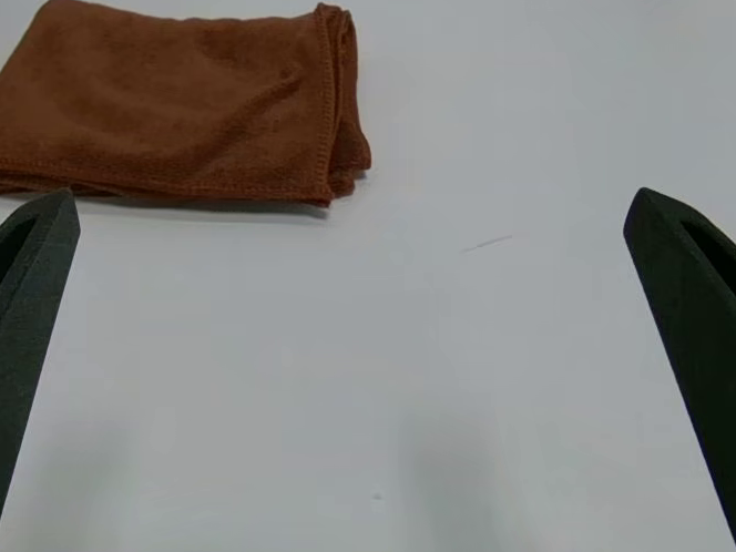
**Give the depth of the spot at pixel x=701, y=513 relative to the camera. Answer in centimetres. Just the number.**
21.2

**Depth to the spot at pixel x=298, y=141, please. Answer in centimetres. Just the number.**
30.6

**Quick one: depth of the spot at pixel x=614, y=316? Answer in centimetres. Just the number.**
26.5

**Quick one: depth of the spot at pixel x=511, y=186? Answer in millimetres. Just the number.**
319

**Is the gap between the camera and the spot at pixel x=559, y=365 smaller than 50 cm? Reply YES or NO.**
YES

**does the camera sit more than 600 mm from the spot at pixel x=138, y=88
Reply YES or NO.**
NO

